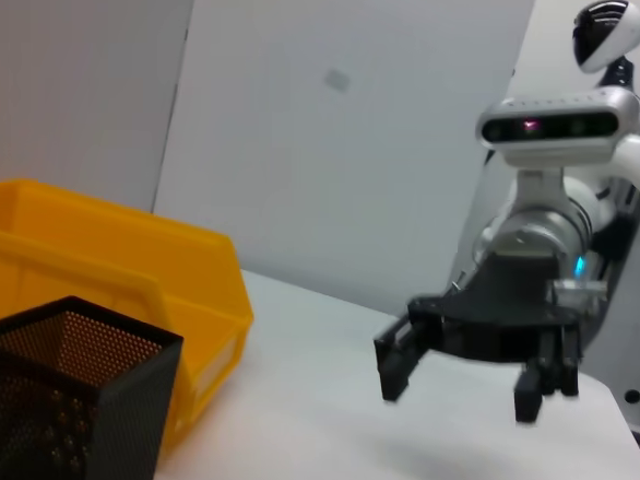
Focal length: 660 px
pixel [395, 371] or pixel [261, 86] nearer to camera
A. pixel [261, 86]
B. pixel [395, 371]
B.
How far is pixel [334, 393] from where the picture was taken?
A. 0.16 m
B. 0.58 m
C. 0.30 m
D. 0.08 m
B.
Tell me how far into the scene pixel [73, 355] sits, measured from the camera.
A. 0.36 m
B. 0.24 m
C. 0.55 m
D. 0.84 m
A.
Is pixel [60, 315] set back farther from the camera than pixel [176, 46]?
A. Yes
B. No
B.
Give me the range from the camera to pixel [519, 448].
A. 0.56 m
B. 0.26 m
A.
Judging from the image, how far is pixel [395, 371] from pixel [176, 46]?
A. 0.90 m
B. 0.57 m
B.
